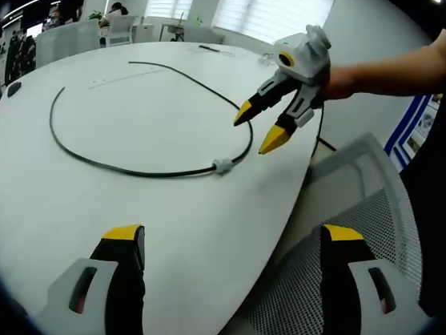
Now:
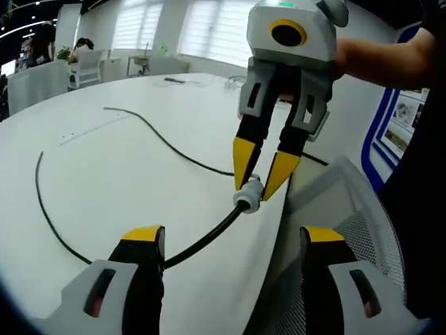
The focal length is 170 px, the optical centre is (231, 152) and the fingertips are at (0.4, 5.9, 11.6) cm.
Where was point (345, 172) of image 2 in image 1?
[371, 148]
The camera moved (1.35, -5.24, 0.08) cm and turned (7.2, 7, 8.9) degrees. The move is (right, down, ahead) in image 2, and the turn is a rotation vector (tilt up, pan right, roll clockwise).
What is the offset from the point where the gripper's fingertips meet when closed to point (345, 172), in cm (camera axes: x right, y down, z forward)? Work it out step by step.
Match in image 1: (371, 148)
Lens distortion: too large to triangulate
Depth ≈ 27.3 cm
Right of the camera ≈ 22.0 cm
Down from the camera ≈ 3.9 cm
Offset = (right, down, depth) - fingertips = (22.0, 3.9, 27.3) - (0.4, 5.9, 11.6) = (21.6, -2.0, 15.7) cm
Would the fingertips close on that exact spot? no
